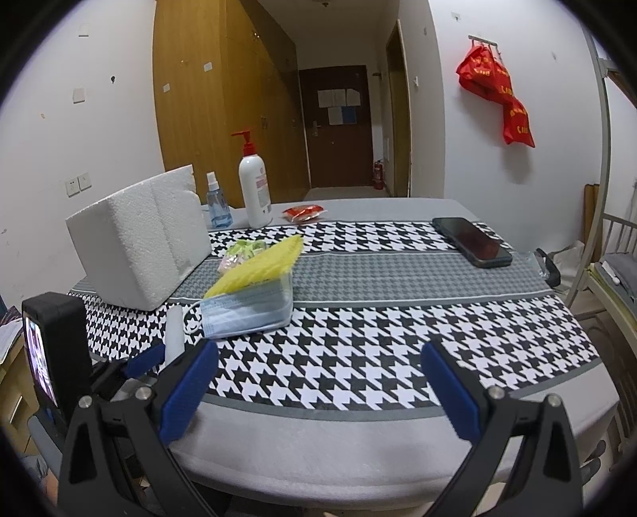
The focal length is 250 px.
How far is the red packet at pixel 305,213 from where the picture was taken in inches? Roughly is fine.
18 inches.

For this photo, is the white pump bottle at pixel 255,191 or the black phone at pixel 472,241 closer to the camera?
The black phone.

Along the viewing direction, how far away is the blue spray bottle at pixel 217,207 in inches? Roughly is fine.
20 inches.

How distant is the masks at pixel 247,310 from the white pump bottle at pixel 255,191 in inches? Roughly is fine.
11 inches.

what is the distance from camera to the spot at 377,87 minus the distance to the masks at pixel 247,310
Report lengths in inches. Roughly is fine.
104 inches.

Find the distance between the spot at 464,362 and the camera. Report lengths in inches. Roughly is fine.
7 inches.

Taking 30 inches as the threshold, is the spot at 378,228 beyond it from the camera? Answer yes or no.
No.

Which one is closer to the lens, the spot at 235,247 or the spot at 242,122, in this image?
The spot at 235,247.

